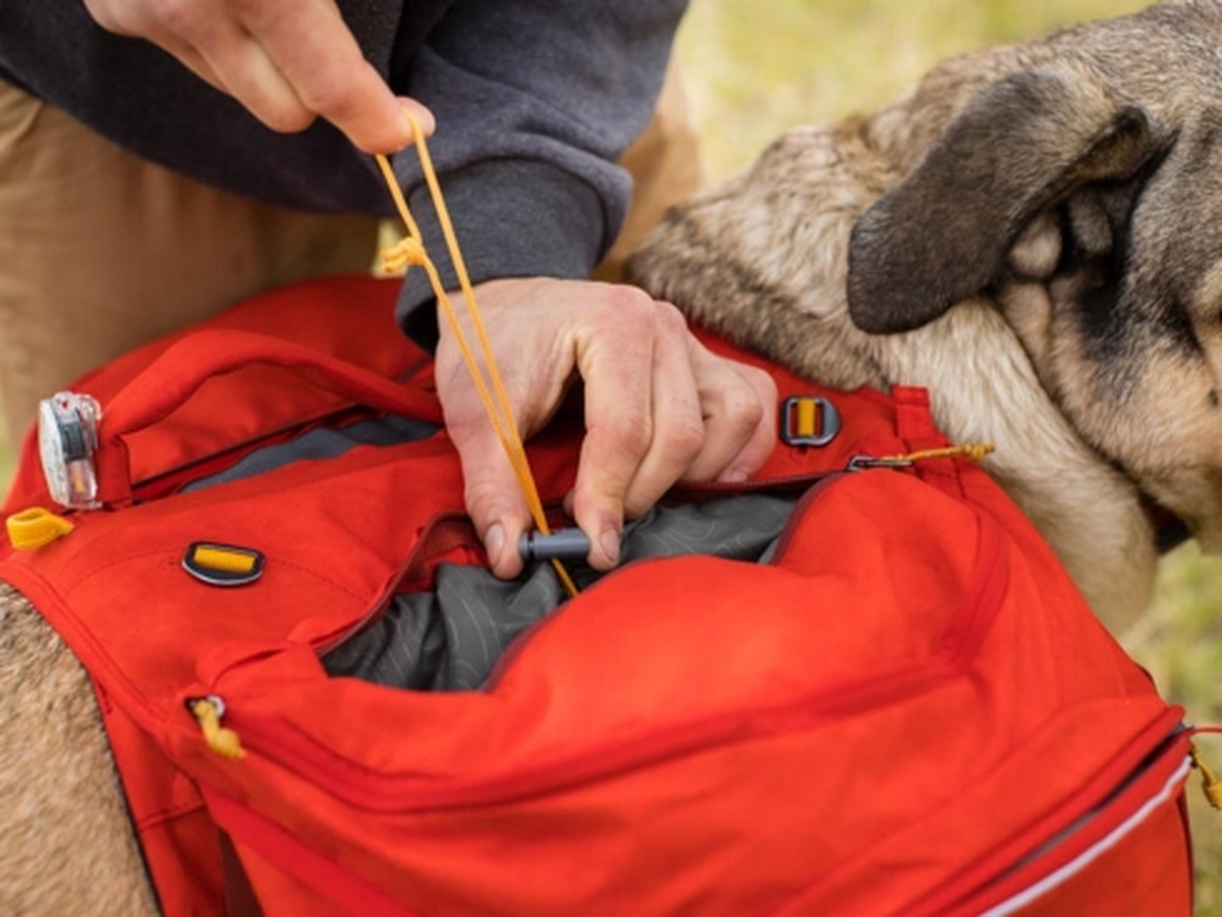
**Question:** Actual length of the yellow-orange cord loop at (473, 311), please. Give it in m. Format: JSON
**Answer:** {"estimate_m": 0.144}

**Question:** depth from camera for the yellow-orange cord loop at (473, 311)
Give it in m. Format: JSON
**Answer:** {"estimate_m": 0.573}

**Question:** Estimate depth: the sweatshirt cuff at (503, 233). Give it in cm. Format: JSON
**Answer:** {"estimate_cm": 65.9}

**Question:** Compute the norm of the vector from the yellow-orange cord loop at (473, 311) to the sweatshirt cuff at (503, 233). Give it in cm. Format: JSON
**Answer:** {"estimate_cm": 9.1}

